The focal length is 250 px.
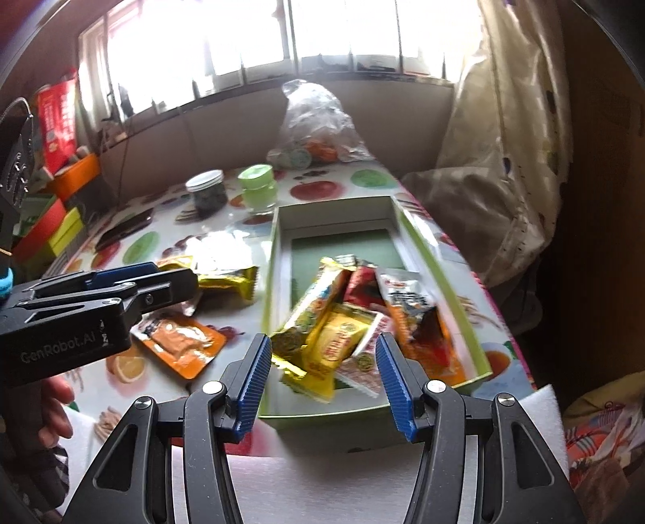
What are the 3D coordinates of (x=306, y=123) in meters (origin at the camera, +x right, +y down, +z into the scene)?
(-0.032, -0.305, 0.436)

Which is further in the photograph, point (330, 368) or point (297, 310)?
point (297, 310)

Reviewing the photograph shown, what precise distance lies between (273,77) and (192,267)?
0.55m

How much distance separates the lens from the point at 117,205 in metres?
0.57

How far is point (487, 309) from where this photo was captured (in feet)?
0.64

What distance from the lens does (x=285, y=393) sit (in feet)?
0.54

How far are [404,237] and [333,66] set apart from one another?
0.55 m

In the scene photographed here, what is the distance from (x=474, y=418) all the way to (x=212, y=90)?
768mm

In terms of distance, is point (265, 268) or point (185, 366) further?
point (265, 268)

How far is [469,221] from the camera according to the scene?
0.50 meters

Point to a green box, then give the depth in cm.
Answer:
(440, 278), 19.4 cm

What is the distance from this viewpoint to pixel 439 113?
53.6cm

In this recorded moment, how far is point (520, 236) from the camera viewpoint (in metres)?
0.42

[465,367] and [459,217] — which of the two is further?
[459,217]

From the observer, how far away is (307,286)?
240mm

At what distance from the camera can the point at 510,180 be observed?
1.300 feet

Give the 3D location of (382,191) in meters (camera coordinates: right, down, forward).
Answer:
(0.099, -0.136, 0.382)

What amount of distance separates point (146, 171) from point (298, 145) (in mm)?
475
